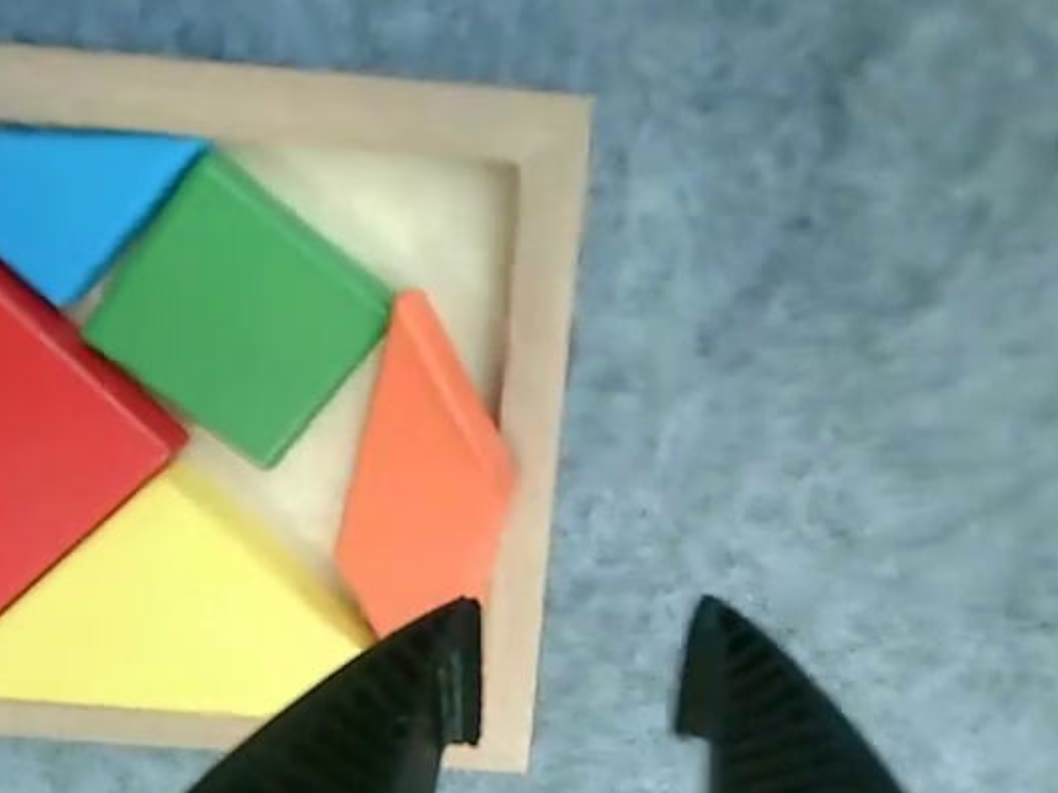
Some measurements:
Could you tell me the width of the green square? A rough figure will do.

roughly 4 cm

